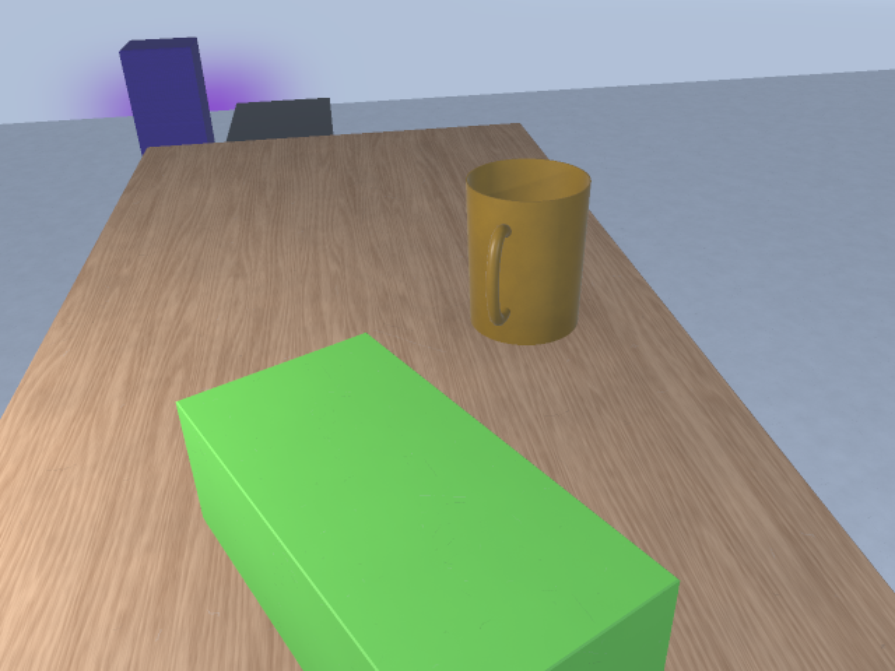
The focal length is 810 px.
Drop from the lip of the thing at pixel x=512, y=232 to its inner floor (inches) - 5 inches
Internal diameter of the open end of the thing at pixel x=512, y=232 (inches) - 4 inches
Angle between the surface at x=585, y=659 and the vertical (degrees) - 0 deg
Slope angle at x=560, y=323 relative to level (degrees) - 88 deg
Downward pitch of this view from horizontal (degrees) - 31 deg
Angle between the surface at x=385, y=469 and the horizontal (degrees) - 0 deg
